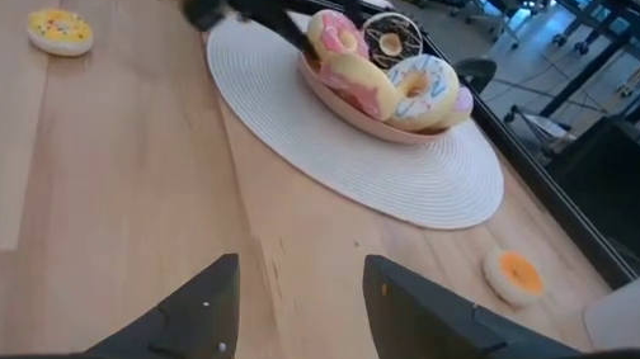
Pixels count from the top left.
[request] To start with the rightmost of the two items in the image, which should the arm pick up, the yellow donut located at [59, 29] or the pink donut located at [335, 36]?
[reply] The pink donut
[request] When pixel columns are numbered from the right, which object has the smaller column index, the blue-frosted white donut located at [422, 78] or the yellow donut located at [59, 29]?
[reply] The blue-frosted white donut
